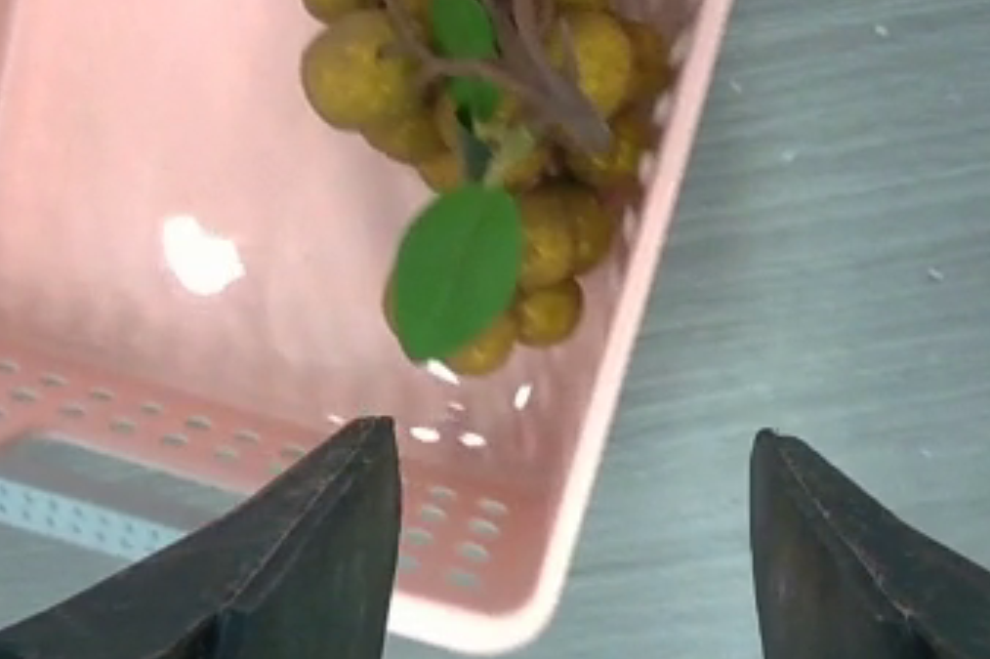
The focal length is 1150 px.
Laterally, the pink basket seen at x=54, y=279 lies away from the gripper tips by 16.0 centimeters to the left.
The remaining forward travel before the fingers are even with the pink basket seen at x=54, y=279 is 14.6 centimeters.
